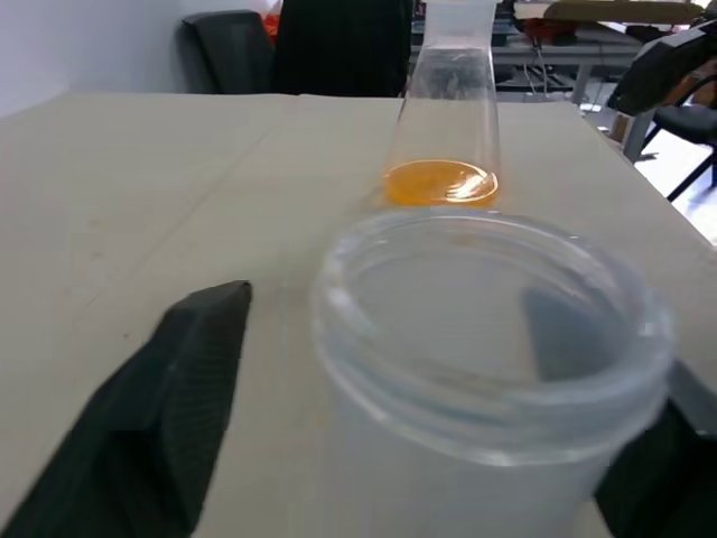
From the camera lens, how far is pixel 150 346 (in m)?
0.07

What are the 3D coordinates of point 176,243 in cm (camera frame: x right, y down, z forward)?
(-14.3, -2.1, 34.6)

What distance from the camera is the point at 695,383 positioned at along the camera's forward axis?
68 millimetres

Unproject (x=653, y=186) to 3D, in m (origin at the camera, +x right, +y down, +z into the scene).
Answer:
(0.289, -0.082, 0.424)

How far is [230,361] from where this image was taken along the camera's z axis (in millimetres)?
83

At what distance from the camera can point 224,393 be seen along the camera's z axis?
0.262 feet

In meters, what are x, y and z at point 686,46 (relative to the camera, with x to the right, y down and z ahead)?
(0.141, -0.096, 0.186)

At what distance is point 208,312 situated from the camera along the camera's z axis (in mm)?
75

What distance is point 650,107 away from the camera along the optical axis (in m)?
0.20

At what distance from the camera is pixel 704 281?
30.1cm

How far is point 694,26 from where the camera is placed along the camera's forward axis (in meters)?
0.19

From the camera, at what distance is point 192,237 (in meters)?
0.35
